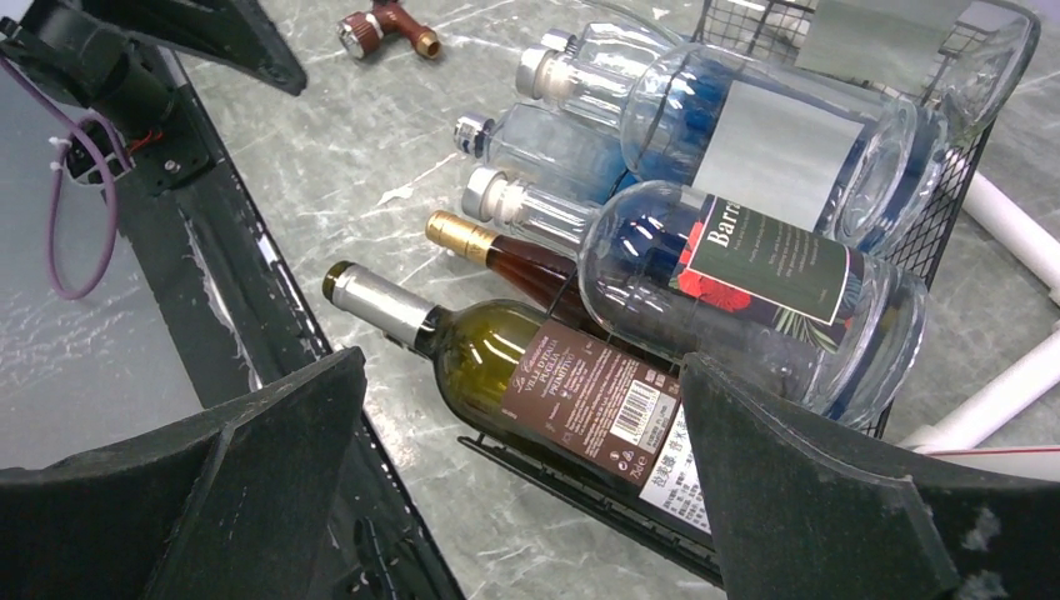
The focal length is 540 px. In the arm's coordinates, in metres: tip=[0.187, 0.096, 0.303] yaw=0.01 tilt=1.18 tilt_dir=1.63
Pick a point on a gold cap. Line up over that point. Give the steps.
Gold cap: at (454, 231)
Going straight down, the gripper lands at: (557, 409)
Error right in the image ≈ -0.095 m
Error up in the image ≈ 0.157 m
Image right, in the arm's axes = (cos(yaw), sin(yaw)) = (cos(0.01), sin(0.01)) = (1.000, 0.010)
Image up, in the arm's axes = (-sin(yaw), cos(yaw)) = (-0.010, 1.000)
Move = error right × image right + error up × image up = -0.095 × (1.000, 0.010) + 0.157 × (-0.010, 1.000) = (-0.097, 0.156) m
Target = tip + move = (0.187, 0.096) + (-0.097, 0.156) = (0.090, 0.252) m
Length of the move = √((-0.097)² + 0.156²) = 0.184 m
Lined up before moving (within 0.02 m)? 0.184 ≥ 0.02, so no
